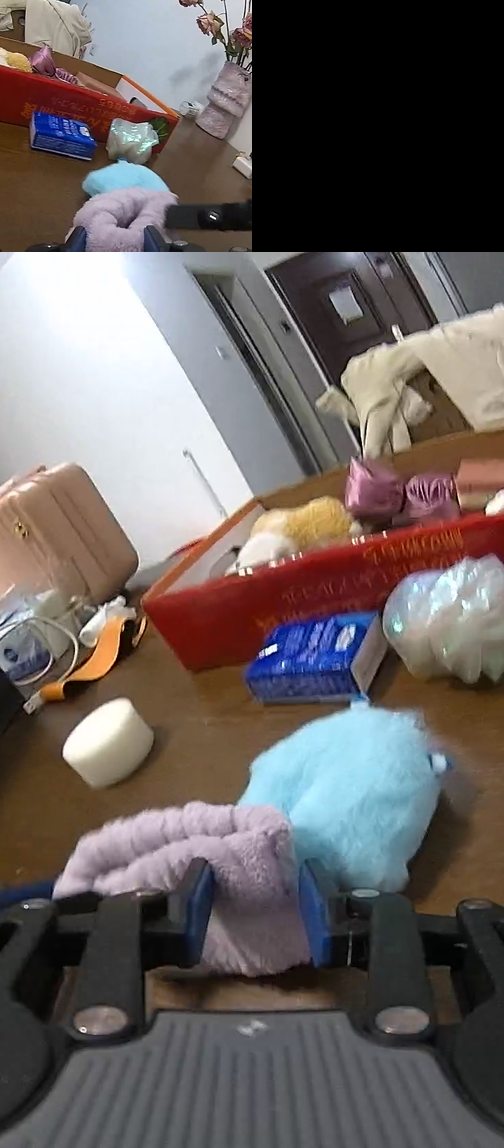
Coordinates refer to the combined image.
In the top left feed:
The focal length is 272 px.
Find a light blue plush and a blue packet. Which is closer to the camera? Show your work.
Light blue plush: pixel (121, 179), depth ≈ 25.1 cm
Blue packet: pixel (60, 136), depth ≈ 29.2 cm
Depths: 25.1 < 29.2
Closer: light blue plush
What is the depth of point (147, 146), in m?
0.337
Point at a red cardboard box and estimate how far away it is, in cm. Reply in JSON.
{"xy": [59, 97], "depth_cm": 31.9}
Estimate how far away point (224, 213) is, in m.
0.162
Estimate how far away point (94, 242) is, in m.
0.147
